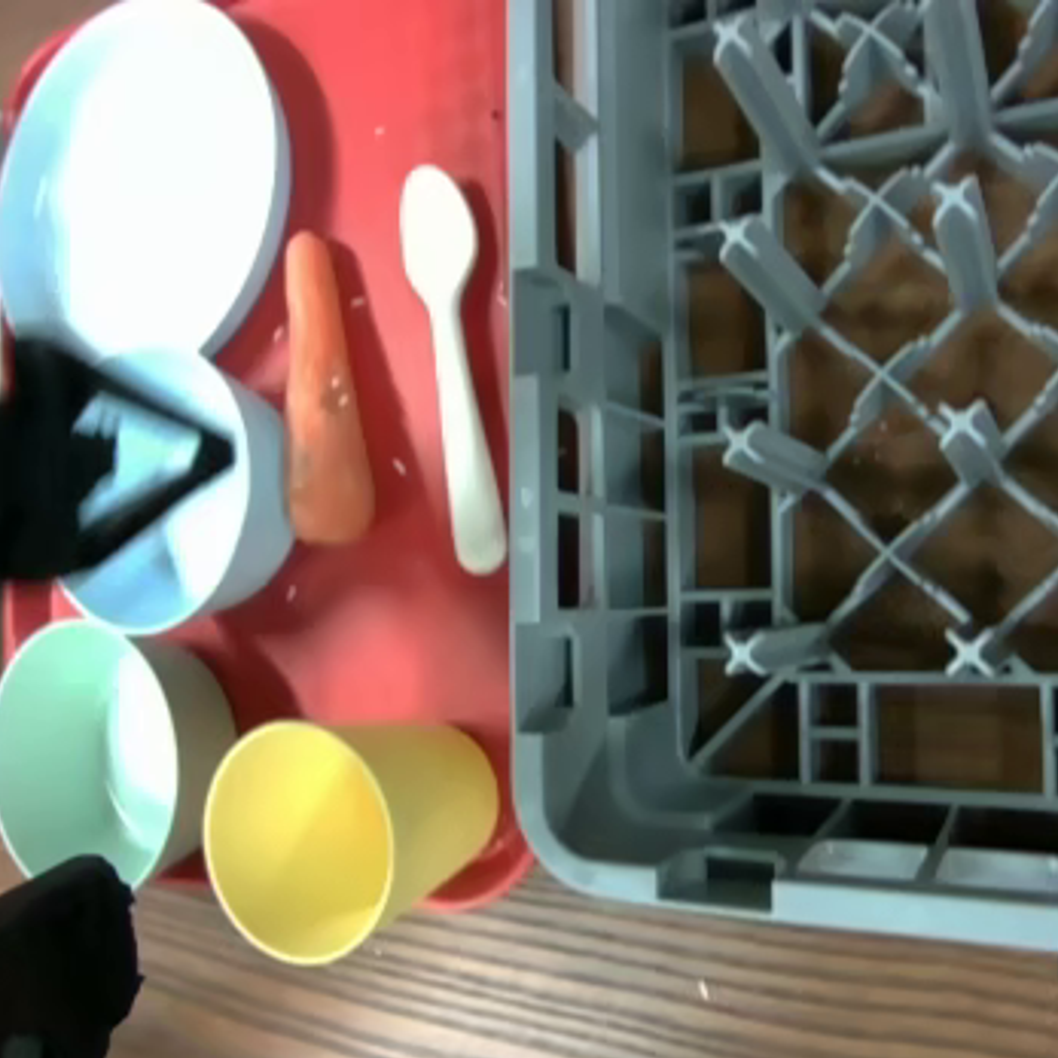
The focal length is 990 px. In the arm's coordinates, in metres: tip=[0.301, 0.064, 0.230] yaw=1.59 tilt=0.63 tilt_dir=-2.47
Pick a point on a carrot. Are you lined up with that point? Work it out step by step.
Carrot: at (333, 492)
Going straight down, the gripper lands at: (903, 699)
Offset right in the picture ≈ -0.208 m
Offset up in the picture ≈ 0.070 m
Picture right, in the arm's axes = (cos(yaw), sin(yaw)) = (cos(1.59), sin(1.59)) = (-0.019, 1.000)
Picture up, in the arm's axes = (-sin(yaw), cos(yaw)) = (-1.000, -0.019)
Move = offset right * picture right + offset up * picture up = -0.208 * (-0.019, 1.000) + 0.070 * (-1.000, -0.019) = (-0.066, -0.209) m
New position = tip + move = (0.301, 0.064) + (-0.066, -0.209) = (0.235, -0.145) m
Distance to move = sqrt((-0.066)^2 + (-0.209)^2) = 0.219 m
Lined up (within 0.02 m)? 0.219 >= 0.02, so no
